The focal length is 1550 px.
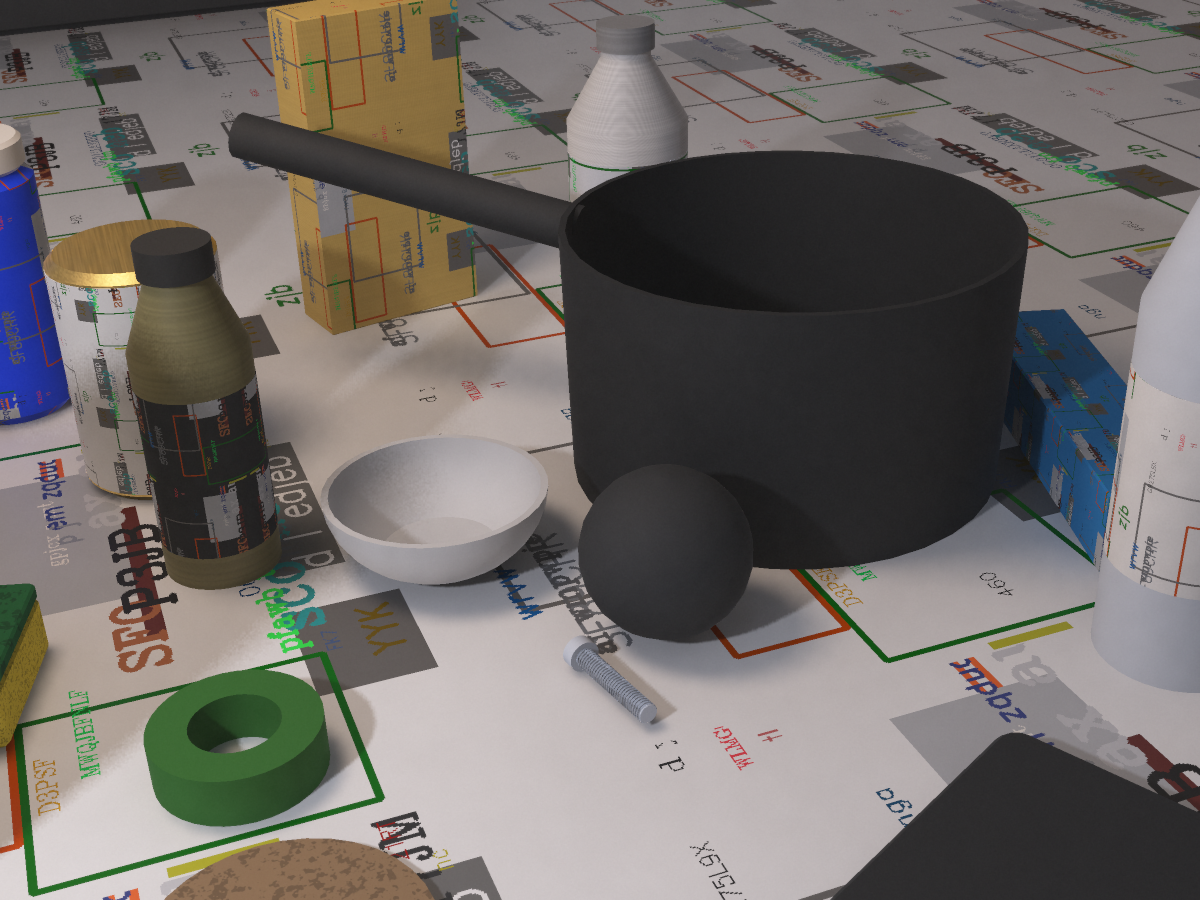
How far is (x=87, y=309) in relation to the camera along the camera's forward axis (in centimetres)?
65.7

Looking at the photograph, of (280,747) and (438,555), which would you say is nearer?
(280,747)

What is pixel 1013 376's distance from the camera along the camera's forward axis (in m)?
0.727

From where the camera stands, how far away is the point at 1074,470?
652 mm

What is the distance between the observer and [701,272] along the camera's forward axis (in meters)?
0.777

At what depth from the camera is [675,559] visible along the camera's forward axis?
1.833ft

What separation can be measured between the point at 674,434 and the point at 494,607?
3.94 inches

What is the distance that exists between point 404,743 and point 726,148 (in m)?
0.688

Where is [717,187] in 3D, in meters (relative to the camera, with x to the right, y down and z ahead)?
(0.057, -0.128, 0.759)

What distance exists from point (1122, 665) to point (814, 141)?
0.649 m

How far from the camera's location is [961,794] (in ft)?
1.639

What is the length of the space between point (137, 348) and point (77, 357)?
9.2cm

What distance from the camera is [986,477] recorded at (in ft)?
2.202

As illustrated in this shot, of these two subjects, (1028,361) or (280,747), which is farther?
(1028,361)

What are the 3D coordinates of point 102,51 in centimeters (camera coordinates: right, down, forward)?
(-46.1, -36.9, 143.9)

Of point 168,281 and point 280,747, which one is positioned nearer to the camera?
point 280,747

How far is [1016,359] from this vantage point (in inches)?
28.55
